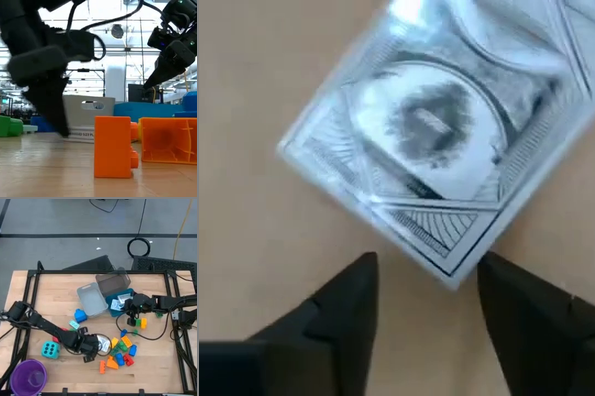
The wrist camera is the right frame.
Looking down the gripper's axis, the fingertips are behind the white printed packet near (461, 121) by 5 mm.
